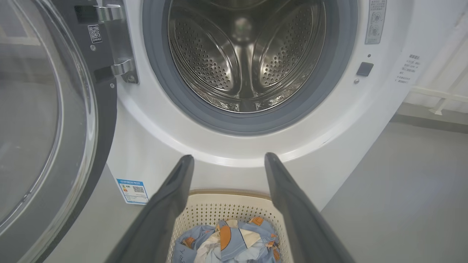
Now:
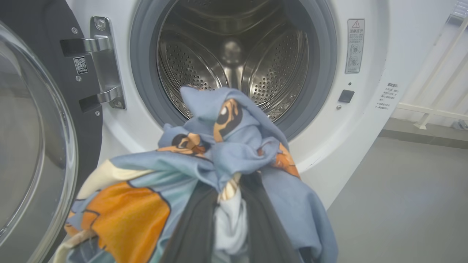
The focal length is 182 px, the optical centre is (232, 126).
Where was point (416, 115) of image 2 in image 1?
[431, 100]
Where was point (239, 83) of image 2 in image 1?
[250, 62]
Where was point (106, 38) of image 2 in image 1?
[119, 7]
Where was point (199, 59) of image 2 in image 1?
[209, 37]
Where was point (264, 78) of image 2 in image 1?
[276, 57]
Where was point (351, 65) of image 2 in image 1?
[372, 35]
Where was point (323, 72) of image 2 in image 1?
[341, 42]
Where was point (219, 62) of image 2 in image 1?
[229, 39]
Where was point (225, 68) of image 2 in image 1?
[235, 47]
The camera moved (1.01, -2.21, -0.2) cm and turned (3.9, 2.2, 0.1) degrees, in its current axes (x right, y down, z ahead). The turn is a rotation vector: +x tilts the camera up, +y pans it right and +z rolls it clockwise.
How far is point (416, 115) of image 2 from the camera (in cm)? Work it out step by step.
Same point in image 1: (431, 100)
Lens distortion: too large to triangulate
Depth ≈ 112.7 cm
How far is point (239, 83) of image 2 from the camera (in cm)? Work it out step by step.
Same point in image 1: (250, 62)
Lens distortion: small
With the camera's turn undone = (250, 62) rotated by (-3.9, -2.2, -0.1) degrees = (243, 76)
Disparity in y = 76 − 83 = -7 px, too small to triangulate
Depth ≈ 61.6 cm
